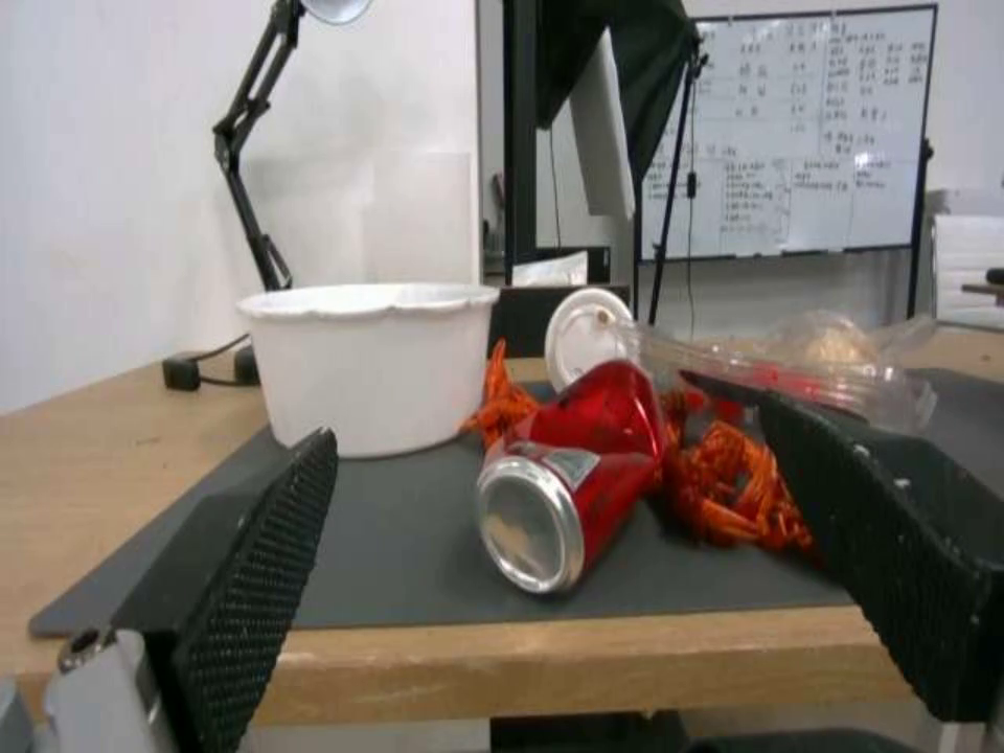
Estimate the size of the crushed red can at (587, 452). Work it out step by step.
True size ≈ 12.9 cm
Endpoints: (494, 561), (649, 381)
Apparent size = √((649 - 494)² + (561 - 381)²) = 238 px
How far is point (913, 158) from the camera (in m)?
2.386
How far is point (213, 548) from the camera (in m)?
0.074
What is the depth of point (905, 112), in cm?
235.1
